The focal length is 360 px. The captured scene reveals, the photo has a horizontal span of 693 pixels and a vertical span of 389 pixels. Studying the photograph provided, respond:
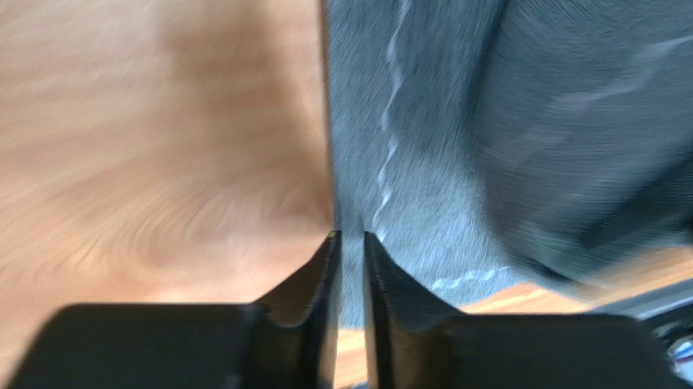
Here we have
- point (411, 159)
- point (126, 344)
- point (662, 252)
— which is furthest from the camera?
point (662, 252)

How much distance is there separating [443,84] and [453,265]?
0.104 m

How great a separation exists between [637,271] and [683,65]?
180 millimetres

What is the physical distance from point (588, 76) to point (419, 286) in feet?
0.374

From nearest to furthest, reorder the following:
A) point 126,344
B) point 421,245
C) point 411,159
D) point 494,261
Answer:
point 126,344, point 411,159, point 421,245, point 494,261

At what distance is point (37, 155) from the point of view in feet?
0.352

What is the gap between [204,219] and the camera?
136 millimetres

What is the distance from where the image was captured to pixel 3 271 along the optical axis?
0.419ft

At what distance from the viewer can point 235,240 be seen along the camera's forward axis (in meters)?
0.146

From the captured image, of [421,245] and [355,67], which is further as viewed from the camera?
[421,245]

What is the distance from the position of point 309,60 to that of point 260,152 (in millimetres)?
36

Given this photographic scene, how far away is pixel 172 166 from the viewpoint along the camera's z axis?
12.0 cm

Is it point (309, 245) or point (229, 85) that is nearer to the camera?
point (229, 85)

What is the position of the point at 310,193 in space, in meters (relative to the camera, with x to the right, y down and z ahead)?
(-0.014, 0.000, 0.141)

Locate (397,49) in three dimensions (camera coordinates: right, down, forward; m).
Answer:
(0.016, -0.046, 0.115)

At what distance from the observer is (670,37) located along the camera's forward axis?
0.444 feet

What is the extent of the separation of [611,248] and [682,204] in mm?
45

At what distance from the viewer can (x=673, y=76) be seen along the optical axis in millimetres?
149

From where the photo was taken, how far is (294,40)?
10.6cm

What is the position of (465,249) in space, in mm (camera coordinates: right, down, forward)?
(63, 29, 188)

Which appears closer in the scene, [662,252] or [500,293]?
[500,293]

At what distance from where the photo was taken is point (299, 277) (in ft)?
0.316

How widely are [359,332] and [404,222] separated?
0.287ft
